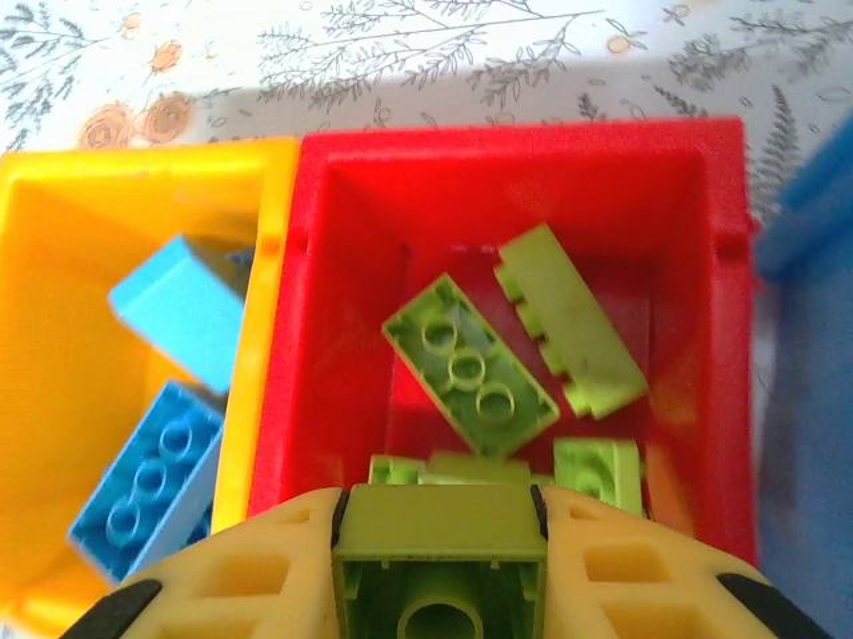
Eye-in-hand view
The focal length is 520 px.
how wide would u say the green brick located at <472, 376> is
1.2 in.
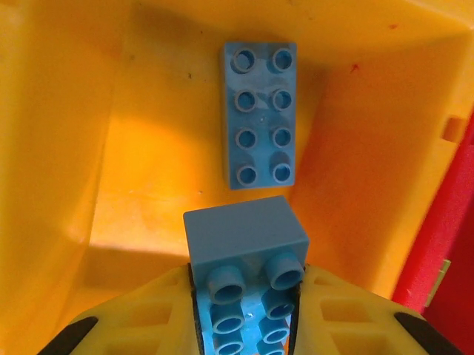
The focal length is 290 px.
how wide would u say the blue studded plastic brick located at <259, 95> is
1.2 in.
